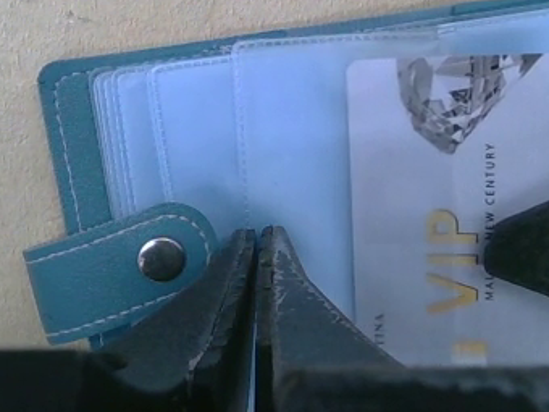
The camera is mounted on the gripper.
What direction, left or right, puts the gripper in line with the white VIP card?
Aligning the TCP with the white VIP card requires a shift to the right.
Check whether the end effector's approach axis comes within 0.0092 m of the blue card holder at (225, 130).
No
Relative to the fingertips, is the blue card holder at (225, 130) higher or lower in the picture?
The blue card holder at (225, 130) is higher in the picture.
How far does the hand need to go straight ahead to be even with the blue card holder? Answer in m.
The forward distance from the fingertips along the approach axis to the blue card holder is 0.018 m.
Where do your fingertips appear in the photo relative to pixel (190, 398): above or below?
In the photo, the fingertips are above pixel (190, 398).
